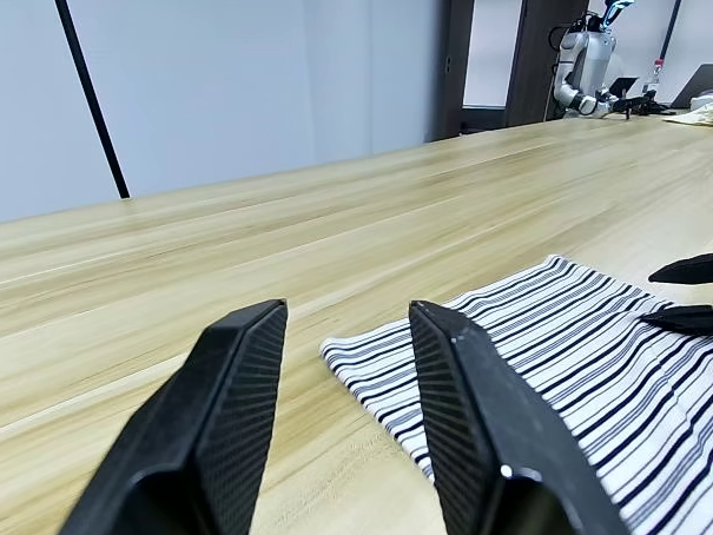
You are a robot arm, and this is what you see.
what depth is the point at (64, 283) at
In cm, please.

40.7

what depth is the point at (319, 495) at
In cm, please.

18.5

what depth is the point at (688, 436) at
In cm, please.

20.5

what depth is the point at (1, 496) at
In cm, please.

18.7

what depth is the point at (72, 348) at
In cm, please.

30.3

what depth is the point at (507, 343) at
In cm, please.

28.4

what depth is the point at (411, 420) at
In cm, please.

22.6

